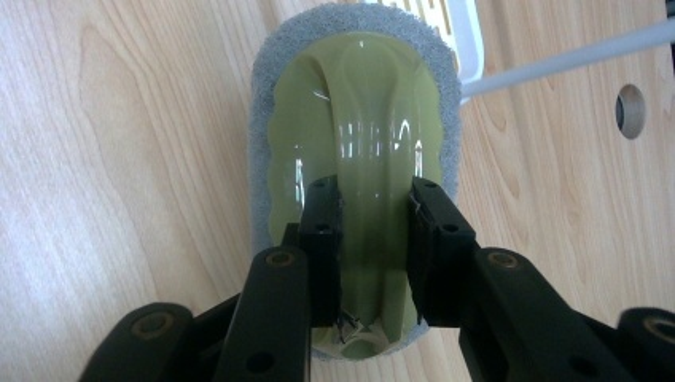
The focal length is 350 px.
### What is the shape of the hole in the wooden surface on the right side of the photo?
Round

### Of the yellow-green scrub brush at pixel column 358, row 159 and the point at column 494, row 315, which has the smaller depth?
The point at column 494, row 315

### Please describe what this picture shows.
A black two-jaw gripper is holding the handle of a glossy olive-green scrubber with a grey sponge-like base above a light wood-grain surface, with part of a pale plastic object visible behind it.

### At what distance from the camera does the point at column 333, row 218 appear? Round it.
8 cm

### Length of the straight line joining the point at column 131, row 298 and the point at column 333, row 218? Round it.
12 cm

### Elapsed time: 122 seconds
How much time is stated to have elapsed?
The stated elapsed time is 122 seconds.

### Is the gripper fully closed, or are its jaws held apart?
Held apart, around an object

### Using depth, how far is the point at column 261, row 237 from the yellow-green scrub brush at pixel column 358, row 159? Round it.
5 cm

